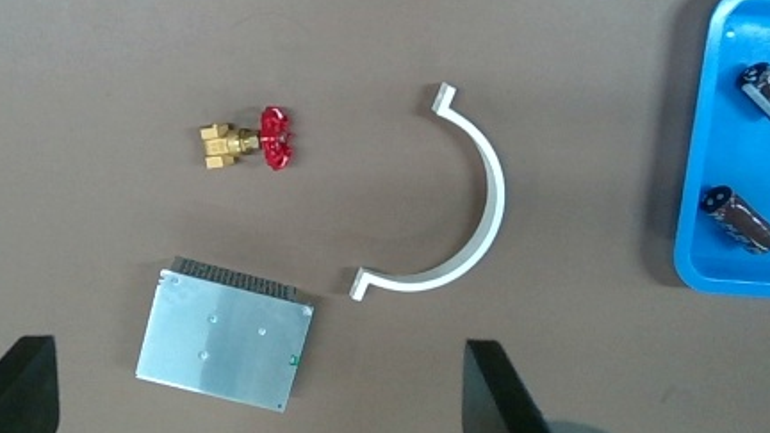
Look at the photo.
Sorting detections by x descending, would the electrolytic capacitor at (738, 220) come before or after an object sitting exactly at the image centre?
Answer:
Before.
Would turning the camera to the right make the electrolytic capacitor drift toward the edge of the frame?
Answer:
No.
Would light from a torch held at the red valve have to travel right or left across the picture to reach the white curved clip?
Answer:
Right.
